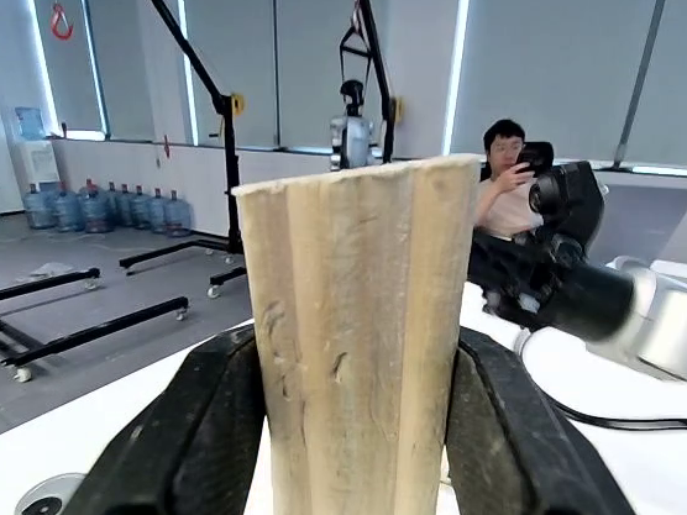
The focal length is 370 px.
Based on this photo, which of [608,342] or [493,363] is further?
[608,342]

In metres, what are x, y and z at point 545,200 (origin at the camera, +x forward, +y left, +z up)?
(0.232, -0.125, 0.035)

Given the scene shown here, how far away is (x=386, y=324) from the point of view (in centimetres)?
7.0

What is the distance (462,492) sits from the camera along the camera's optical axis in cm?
6.9

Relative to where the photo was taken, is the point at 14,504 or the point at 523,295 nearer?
the point at 523,295

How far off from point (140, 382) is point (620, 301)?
1.712 ft

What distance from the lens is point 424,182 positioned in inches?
2.60

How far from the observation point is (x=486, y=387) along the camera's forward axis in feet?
0.210

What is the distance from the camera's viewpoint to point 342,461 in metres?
0.077

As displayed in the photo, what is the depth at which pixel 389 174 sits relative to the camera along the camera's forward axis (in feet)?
0.214

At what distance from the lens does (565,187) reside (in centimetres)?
22.6

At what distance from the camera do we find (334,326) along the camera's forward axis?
7.0cm

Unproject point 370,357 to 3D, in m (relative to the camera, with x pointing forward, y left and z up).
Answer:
(0.071, -0.005, -0.020)

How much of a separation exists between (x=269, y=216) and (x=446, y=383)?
4.9cm

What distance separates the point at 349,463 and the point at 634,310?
218mm

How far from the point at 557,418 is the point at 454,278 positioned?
2.9 centimetres

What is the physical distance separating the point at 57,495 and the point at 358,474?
391 millimetres

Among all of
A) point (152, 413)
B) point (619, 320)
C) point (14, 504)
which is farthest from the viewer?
point (14, 504)

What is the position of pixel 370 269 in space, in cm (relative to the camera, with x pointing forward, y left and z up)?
(6.8, -0.5, -0.2)

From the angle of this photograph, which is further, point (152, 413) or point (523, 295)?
point (523, 295)

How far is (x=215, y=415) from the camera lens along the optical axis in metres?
0.062

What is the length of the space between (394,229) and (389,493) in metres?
0.060

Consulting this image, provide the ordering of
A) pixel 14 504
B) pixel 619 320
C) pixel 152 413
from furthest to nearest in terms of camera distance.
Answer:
pixel 14 504 → pixel 619 320 → pixel 152 413
